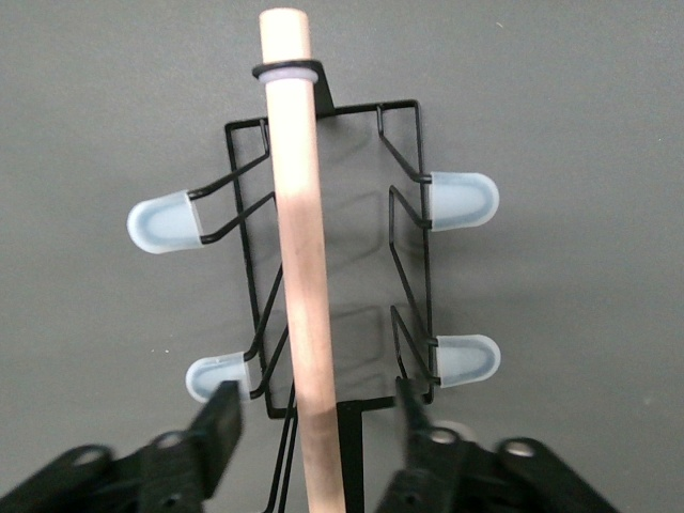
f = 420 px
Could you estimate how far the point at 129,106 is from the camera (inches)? 11.0 in.
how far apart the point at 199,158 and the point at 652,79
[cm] 31.4 cm.
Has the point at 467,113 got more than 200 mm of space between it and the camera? Yes.
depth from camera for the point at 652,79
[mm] 277 mm.
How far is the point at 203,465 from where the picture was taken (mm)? 119 mm.
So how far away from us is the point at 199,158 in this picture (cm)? 28.8 cm.
